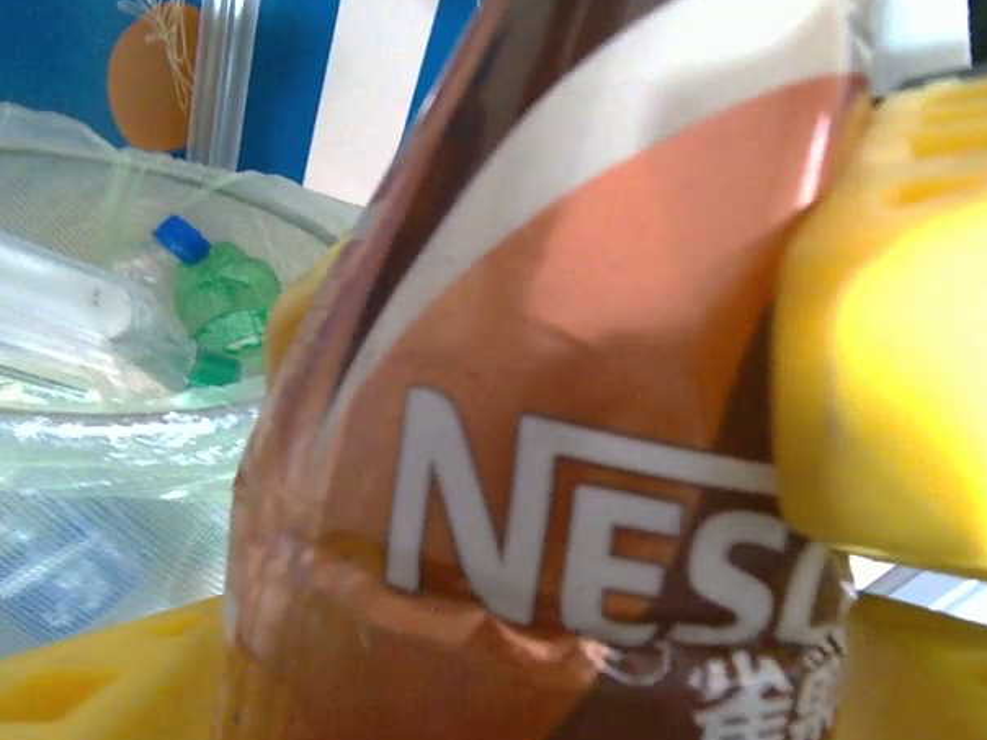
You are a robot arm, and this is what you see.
**In the wrist view, how should the gripper be shifted to sit in line with the brown bottle?
[A] left: 0.2 centimeters, up: 3.7 centimeters
[B] left: 0.2 centimeters, down: 3.7 centimeters**
A

**quick check: the blue cap left or right of the tool tip
[A] right
[B] left**
B

**How far ahead of your fingertips is the blue cap, counting only the way the gripper faces?
[A] 32.0 centimeters
[B] 22.1 centimeters**
A

